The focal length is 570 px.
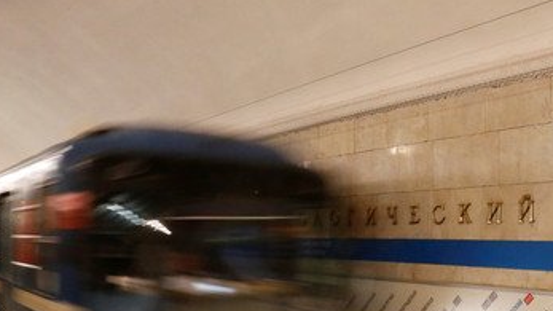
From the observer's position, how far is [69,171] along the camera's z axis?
4.55 metres

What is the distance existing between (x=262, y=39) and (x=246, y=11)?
383 millimetres

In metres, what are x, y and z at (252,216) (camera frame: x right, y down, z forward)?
(-0.15, 0.46, 4.37)

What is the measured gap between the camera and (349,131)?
6.88m

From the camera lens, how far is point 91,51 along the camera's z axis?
907 cm

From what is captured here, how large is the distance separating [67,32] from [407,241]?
5.62m

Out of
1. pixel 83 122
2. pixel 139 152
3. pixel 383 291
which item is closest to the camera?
pixel 139 152

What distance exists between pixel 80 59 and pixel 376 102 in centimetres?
500

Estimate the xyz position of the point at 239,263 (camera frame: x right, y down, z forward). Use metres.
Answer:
(-0.24, 0.79, 4.23)

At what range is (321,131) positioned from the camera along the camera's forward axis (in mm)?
7421

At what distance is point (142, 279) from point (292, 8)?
11.0ft

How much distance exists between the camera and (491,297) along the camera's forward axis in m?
4.72

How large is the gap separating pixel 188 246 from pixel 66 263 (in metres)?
0.96

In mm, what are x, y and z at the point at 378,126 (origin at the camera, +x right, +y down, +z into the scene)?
(1171, -318, 6421)

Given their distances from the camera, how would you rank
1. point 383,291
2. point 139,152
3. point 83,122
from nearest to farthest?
point 139,152
point 383,291
point 83,122

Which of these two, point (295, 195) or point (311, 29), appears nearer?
point (295, 195)

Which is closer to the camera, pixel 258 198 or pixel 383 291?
pixel 258 198

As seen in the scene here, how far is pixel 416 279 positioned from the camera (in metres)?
5.63

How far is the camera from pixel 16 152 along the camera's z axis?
16.9 metres

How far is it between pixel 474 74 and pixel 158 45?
14.3 ft

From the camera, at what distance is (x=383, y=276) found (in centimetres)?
609

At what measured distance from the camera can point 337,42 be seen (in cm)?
625

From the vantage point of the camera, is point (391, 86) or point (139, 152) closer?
point (139, 152)
